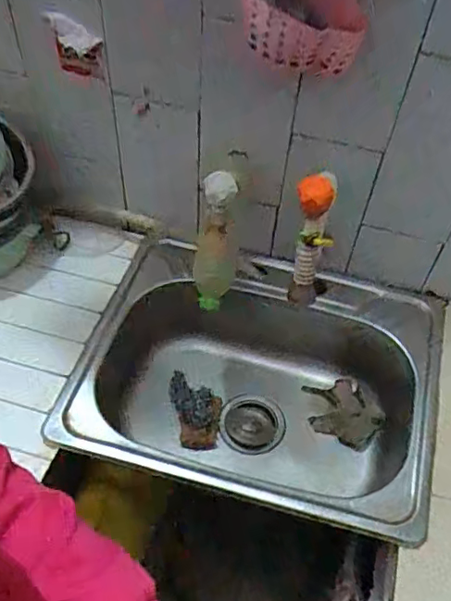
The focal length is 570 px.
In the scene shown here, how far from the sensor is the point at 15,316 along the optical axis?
0.86 m

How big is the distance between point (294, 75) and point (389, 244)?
1.000 feet

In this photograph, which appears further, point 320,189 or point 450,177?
point 450,177

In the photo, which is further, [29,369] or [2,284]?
[2,284]

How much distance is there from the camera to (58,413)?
762 millimetres

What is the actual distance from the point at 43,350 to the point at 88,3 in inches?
17.46

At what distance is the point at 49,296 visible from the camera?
2.934 ft

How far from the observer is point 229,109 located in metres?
0.78

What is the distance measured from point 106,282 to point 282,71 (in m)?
0.42

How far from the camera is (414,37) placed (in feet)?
2.20

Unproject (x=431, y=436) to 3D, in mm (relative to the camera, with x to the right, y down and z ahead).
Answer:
(288, 191, 769)

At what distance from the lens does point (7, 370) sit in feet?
2.61

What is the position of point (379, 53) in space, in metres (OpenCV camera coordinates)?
(0.183, -0.292, 0.695)

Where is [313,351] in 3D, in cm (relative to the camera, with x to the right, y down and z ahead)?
(14.7, 8.6, 93.7)

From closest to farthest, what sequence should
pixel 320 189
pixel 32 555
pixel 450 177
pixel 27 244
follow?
pixel 32 555
pixel 320 189
pixel 450 177
pixel 27 244

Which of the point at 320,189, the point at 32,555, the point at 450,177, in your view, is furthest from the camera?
the point at 450,177

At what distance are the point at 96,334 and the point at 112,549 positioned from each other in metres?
0.47

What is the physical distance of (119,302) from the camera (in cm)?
88.6

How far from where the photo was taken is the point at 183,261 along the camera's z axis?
911 millimetres

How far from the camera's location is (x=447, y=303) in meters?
0.88

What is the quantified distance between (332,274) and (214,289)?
0.633ft

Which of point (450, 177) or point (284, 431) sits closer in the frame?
point (450, 177)

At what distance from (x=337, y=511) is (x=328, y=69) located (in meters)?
0.53
